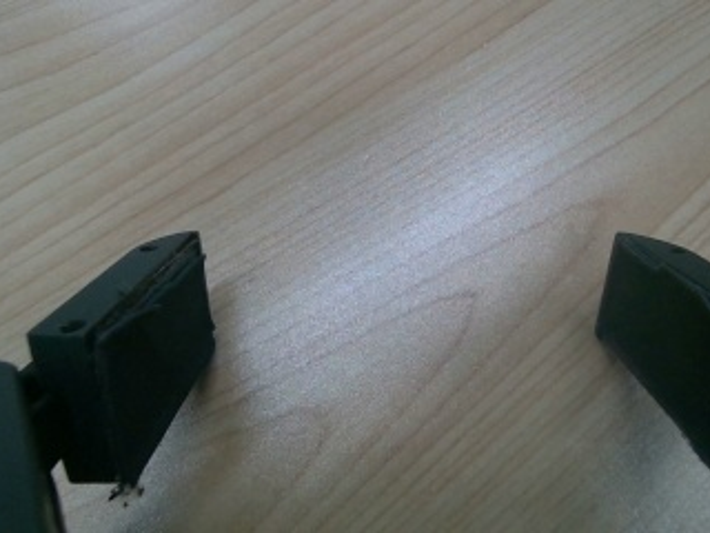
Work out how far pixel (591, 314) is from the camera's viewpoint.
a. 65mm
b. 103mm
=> b
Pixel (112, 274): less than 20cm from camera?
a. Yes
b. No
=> a
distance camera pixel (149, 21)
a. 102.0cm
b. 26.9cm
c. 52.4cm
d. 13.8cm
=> d
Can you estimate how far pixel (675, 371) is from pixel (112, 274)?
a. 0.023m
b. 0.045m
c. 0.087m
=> c
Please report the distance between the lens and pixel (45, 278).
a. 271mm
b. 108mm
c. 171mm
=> b
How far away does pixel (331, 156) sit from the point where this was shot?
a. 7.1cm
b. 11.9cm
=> b
